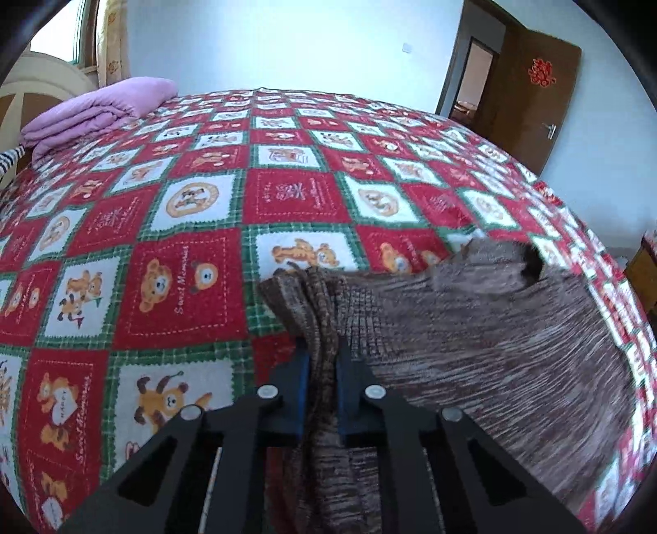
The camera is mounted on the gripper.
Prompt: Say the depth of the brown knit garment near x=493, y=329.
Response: 14.9cm

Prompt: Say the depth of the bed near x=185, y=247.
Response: 16.8cm

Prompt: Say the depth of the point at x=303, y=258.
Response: 17.8cm

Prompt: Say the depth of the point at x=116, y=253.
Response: 15.6cm

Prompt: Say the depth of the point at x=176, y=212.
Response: 18.9cm

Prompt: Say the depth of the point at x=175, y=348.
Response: 12.1cm

